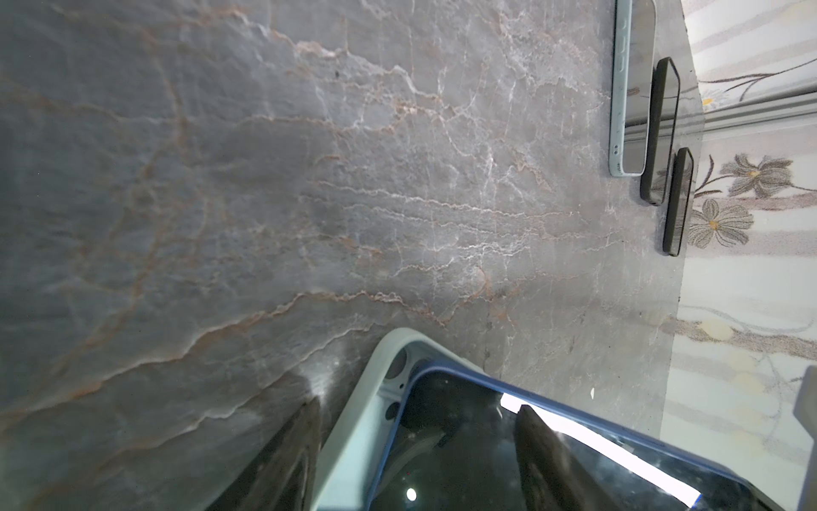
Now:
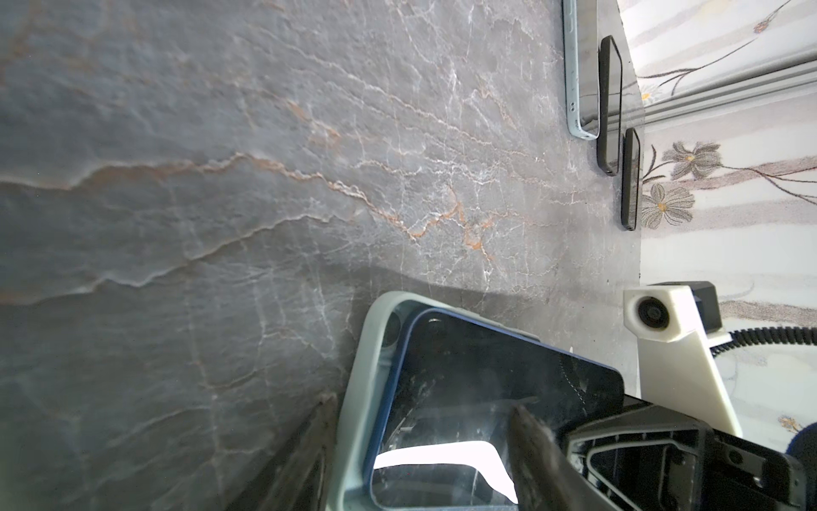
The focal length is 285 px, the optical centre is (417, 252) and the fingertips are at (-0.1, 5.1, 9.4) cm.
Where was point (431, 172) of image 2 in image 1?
[462, 259]
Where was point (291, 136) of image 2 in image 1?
[341, 266]
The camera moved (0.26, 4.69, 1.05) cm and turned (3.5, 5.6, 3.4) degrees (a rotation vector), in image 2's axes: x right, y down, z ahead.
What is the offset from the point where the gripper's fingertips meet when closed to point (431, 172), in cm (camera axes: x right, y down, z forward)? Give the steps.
In image 1: (462, 259)
Lens distortion: small
With the camera's turn undone = (462, 259) rotated by (-3.5, -5.6, -3.4) degrees = (435, 274)
Parallax in y = 274 - 172 = 102 px
Pixels from centre = 274 - 252 = 22 px
Depth = (focal length · move down - pixels from centre · move ahead) / parallax = (285 · 4.69 - 22 · 1.05) / 102 = (1336.65 - 23.1) / 102 = 1313.55 / 102 = 12.9 cm
Right of the camera ≈ 0.6 cm
Down from the camera ≈ -3.4 cm
Offset = (right, down, depth) - fingertips = (0.6, -3.4, 12.9) - (-0.1, 5.1, 9.4) = (0.7, -8.5, 3.5) cm
Between the fingers? no
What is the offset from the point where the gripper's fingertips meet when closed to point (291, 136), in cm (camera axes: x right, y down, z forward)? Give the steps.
In image 1: (341, 266)
Lens distortion: small
With the camera's turn undone = (341, 266) rotated by (-3.5, -5.6, -3.4) degrees = (311, 290)
Parallax in y = 290 - 136 = 154 px
Pixels from centre = 290 - 252 = 38 px
Depth = (focal length · move down - pixels from centre · move ahead) / parallax = (285 · 4.69 - 38 · 1.05) / 154 = (1336.65 - 39.9) / 154 = 1296.75 / 154 = 8.4 cm
Right of the camera ≈ -3.7 cm
Down from the camera ≈ -3.2 cm
Offset = (right, down, depth) - fingertips = (-3.7, -3.2, 8.4) - (-0.1, 5.1, 9.4) = (-3.6, -8.3, -1.0) cm
Between the fingers? no
